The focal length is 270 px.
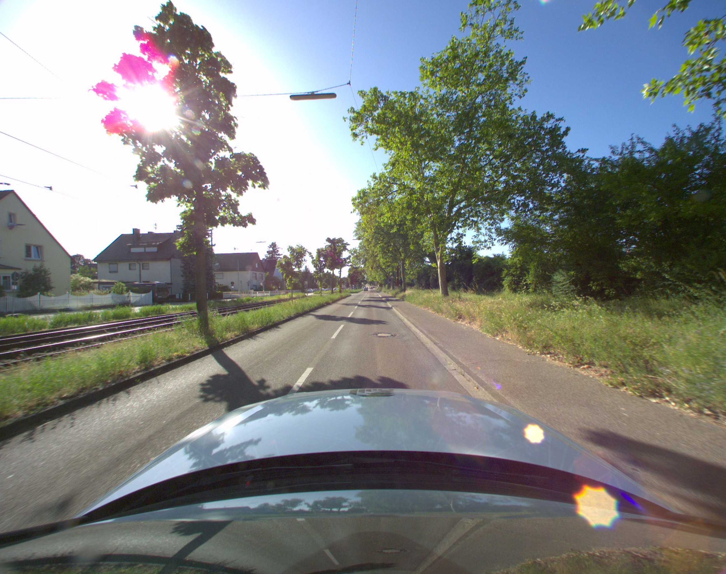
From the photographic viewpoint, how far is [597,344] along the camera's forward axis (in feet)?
14.4

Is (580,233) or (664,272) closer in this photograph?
(664,272)

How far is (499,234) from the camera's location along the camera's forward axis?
15112 mm

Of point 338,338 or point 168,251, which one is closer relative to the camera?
point 338,338

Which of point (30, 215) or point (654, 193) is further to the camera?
point (30, 215)

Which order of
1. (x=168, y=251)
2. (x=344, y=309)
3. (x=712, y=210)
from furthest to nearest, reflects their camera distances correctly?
(x=168, y=251), (x=344, y=309), (x=712, y=210)

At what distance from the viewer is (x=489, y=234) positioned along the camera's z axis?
750 inches

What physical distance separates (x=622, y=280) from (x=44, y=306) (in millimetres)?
36308

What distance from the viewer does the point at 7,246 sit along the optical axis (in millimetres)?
22894

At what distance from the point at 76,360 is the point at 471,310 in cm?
981

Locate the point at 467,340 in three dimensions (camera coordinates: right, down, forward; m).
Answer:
(2.54, 1.41, 6.98)

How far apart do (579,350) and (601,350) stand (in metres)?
0.71

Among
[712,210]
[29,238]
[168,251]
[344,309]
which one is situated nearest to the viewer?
[712,210]

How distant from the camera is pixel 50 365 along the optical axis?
464 centimetres

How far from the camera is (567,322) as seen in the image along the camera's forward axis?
573cm

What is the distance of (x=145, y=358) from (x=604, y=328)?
29.1 feet

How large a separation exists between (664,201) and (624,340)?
22.1ft

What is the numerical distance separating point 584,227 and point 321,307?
53.1 feet

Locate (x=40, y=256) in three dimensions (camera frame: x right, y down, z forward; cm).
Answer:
(-3299, -291, 2736)

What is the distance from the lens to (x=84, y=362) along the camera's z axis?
15.6ft

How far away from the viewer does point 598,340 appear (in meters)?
5.05

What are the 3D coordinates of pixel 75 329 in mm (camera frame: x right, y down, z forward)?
(-11963, 1788, 11095)

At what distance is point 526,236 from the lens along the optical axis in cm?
1387
